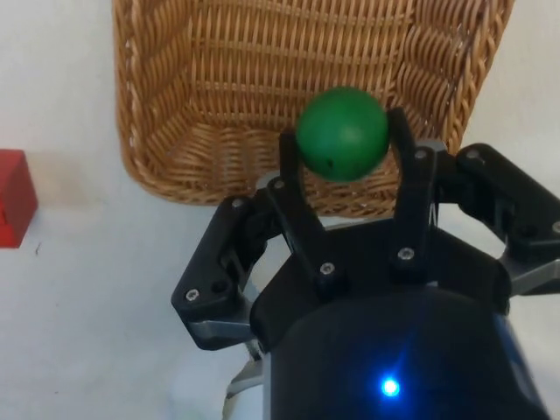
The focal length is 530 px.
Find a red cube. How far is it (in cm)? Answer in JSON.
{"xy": [13, 198], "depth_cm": 35.8}
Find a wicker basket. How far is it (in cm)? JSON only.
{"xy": [166, 97], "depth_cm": 31.1}
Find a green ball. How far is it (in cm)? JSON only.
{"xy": [341, 132], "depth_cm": 19.7}
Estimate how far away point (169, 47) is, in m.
0.293
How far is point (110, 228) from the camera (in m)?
0.425
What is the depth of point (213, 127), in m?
0.349
